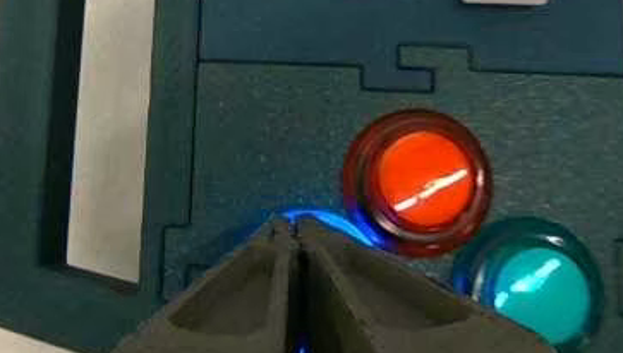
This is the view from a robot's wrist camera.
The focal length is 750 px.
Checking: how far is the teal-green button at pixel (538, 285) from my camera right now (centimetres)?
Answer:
The camera is separated from the teal-green button at pixel (538, 285) by 16.1 cm.
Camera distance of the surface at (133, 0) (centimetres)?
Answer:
The surface at (133, 0) has a depth from the camera of 25.1 cm.
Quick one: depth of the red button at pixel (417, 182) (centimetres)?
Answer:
The camera depth at the red button at pixel (417, 182) is 16.1 cm.
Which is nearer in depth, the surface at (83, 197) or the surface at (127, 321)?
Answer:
Of the surface at (83, 197) and the surface at (127, 321), nearest the camera position is the surface at (127, 321).
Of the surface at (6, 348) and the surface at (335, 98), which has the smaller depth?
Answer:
Between the surface at (6, 348) and the surface at (335, 98), the one more in the foreground is the surface at (335, 98).
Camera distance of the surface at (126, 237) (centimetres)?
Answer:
The camera sees the surface at (126, 237) at a depth of 25.0 cm.
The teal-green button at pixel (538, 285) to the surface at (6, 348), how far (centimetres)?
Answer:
The Euclidean distance from the teal-green button at pixel (538, 285) to the surface at (6, 348) measures 17.1 cm.
